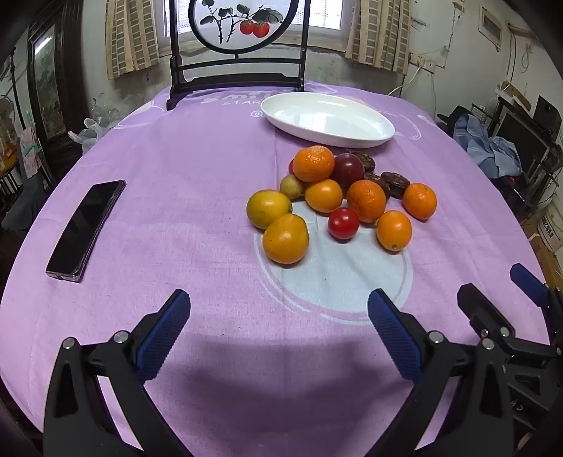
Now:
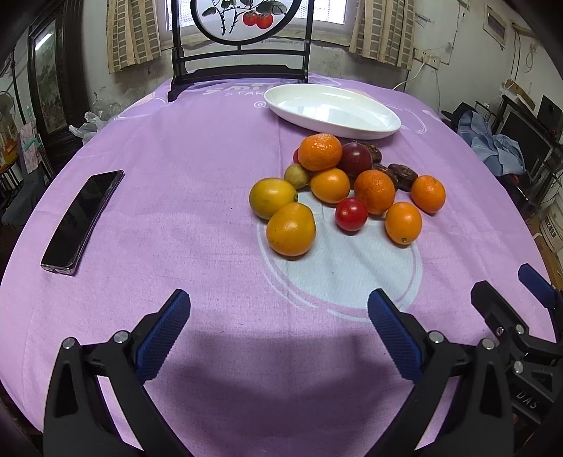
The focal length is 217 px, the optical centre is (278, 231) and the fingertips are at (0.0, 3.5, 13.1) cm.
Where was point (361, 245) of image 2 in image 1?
[353, 252]
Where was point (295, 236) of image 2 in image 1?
[289, 245]
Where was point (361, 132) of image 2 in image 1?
[355, 141]
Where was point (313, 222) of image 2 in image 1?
[306, 232]
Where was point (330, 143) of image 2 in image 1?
[322, 155]
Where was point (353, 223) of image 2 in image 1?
[345, 232]
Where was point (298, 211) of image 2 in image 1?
[292, 222]
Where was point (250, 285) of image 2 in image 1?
[248, 292]
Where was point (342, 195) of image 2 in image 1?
[335, 205]
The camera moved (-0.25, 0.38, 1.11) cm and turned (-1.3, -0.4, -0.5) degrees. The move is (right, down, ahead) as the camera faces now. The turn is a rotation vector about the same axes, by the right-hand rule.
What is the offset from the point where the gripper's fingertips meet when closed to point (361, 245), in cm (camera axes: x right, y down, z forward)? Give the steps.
Same point in image 1: (353, 252)
Lens distortion: small
Without the rotation = (353, 252) rotated by (1.3, 0.4, 0.5) degrees = (354, 248)
Disparity in x = 354 - 361 = -7 px, too small to triangulate
Depth by eye: about 18.3 cm
Right of the camera: about 7.4 cm
Down from the camera: about 1.2 cm
Offset = (right, down, depth) - fingertips = (7.4, 1.2, 18.3) - (0.0, 3.5, 13.1) = (7.4, -2.3, 5.2) cm
Between the fingers? no
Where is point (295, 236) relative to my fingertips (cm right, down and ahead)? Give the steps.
Same point in image 1: (289, 245)
Lens distortion: small
Without the rotation = (289, 245) rotated by (1.3, 0.4, 0.5) degrees = (290, 240)
Disparity in x = 290 - 295 = -5 px, too small to triangulate
Depth by eye: about 15.3 cm
Right of the camera = (x - centre x) * depth / focal length = (295 - 278) * 15.3 / 217 = 1.2 cm
Down from the camera = (y - centre y) * depth / focal length = (236 - 231) * 15.3 / 217 = 0.4 cm
Offset = (right, down, depth) - fingertips = (1.2, 0.4, 15.3) - (0.0, 3.5, 13.1) = (1.2, -3.1, 2.2) cm
Between the fingers? no
